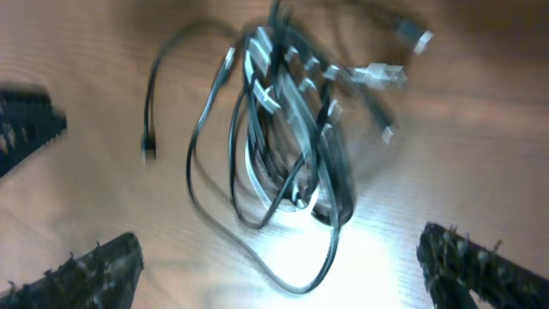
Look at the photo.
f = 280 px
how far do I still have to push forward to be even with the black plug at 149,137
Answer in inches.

9 in

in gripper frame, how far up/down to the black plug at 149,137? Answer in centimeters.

down by 5 cm

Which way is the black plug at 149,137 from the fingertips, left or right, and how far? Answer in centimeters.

left by 14 cm

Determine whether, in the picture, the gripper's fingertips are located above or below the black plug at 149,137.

below

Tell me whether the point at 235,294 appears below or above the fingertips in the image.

below

